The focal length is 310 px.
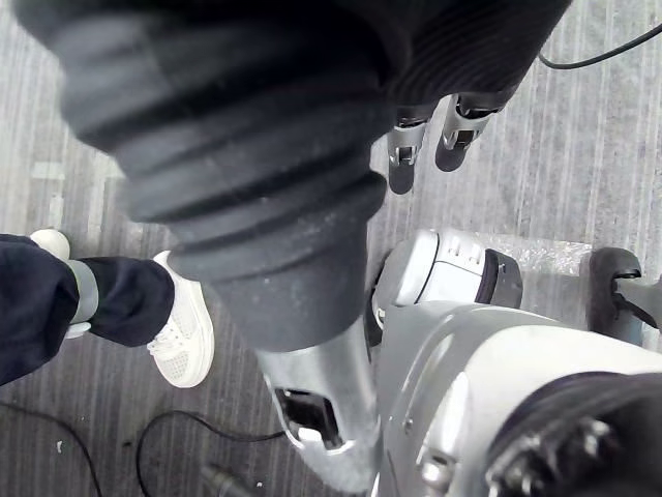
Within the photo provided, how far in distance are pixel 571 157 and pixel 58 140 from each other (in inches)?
42.35

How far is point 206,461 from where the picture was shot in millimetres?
633

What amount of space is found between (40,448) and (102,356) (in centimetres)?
28.0

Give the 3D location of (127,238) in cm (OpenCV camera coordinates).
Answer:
(-42.6, -4.9, 67.5)

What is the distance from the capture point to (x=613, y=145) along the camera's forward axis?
54.9cm

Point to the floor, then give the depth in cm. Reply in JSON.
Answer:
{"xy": [579, 155], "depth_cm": 55.6}

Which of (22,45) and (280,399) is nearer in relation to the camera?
(280,399)

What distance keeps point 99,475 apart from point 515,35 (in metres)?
0.96

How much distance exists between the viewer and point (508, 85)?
104 millimetres

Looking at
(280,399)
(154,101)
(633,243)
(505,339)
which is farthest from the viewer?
(633,243)

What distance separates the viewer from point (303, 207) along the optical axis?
0.170 feet

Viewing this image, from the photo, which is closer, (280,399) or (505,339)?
(280,399)

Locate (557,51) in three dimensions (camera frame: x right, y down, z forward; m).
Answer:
(0.428, -0.387, 0.565)

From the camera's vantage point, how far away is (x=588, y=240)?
0.55 meters

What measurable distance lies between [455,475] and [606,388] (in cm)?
5.1

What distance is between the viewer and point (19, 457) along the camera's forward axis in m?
0.71

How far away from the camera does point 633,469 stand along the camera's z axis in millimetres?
69

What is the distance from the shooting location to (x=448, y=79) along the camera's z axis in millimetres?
90
